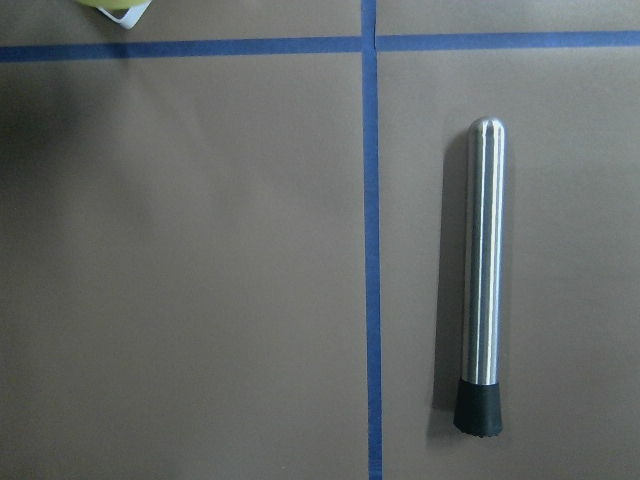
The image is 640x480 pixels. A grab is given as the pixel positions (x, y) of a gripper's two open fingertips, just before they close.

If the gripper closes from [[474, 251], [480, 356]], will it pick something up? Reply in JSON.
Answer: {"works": false, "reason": "too_narrow"}

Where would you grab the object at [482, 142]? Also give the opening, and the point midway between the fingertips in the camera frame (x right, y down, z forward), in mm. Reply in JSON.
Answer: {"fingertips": [[446, 275], [511, 277]], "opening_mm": 45, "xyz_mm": [108, 23, 318]}

